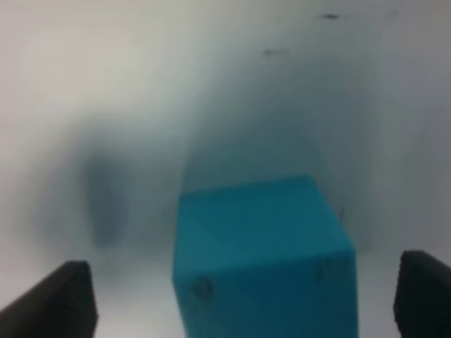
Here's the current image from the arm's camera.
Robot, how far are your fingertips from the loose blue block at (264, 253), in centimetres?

3.1

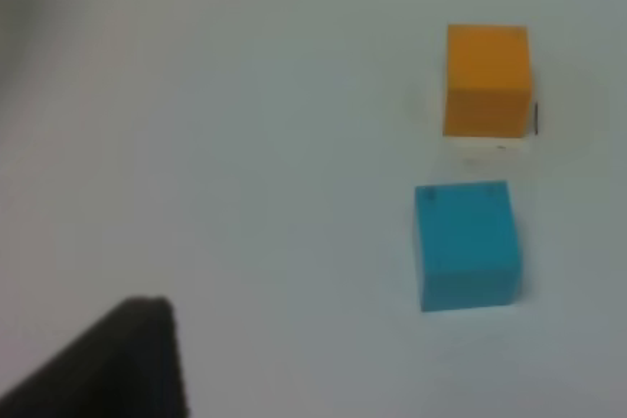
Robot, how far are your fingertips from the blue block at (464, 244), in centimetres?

24.0

